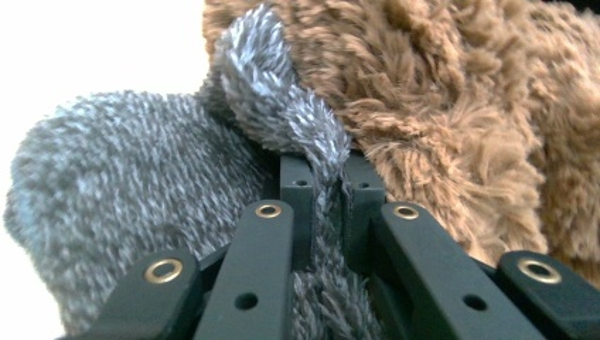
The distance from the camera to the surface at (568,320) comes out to 47 mm.
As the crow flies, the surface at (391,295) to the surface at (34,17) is 242 mm.
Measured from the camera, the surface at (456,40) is 91 mm away.
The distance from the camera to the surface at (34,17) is 181 mm.
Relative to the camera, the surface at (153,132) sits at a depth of 105 mm.
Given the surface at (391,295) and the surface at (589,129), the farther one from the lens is the surface at (589,129).
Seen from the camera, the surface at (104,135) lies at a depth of 100 mm.
